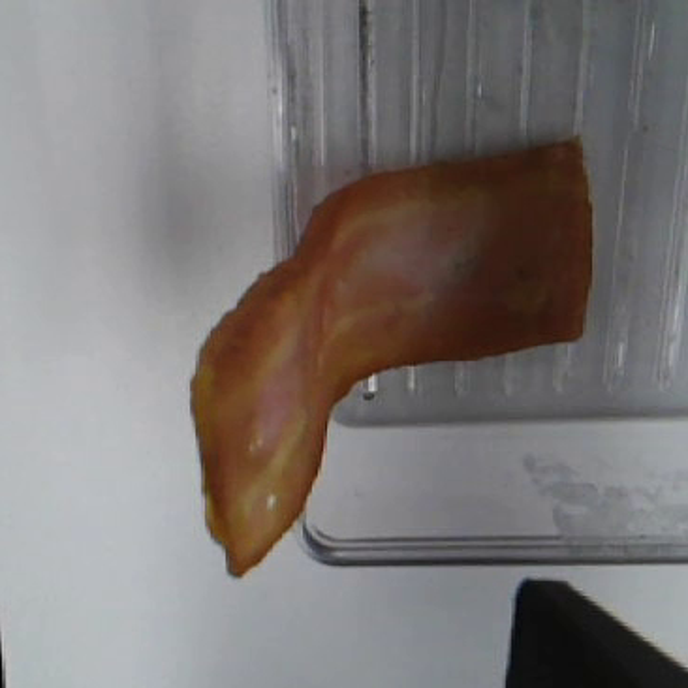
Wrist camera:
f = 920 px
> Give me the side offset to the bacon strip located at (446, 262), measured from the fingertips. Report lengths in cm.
Lining my fingers up with the bacon strip takes a sideways move of 4.4 centimeters to the right.
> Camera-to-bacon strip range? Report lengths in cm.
As far as I can tell, the bacon strip is 19.9 centimeters from the camera.
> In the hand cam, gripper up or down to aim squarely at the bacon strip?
To line up on the bacon strip, the camera view shows the gripper should go up.
